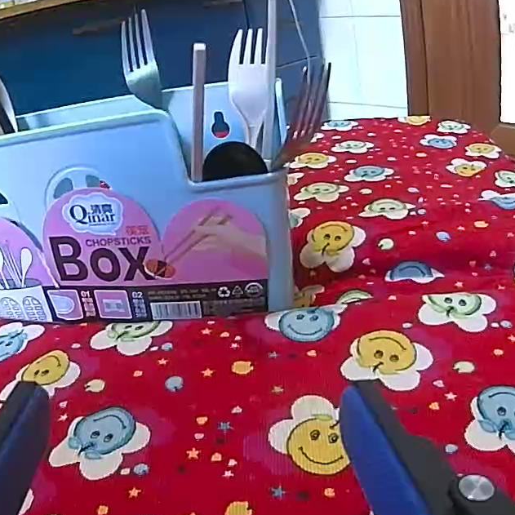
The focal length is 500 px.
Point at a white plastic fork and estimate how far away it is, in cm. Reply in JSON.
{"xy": [247, 65], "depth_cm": 25.4}
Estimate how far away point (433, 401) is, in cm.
17.2
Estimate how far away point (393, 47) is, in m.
1.371
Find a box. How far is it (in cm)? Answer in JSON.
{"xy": [84, 216], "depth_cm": 24.0}
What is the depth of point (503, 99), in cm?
121.2
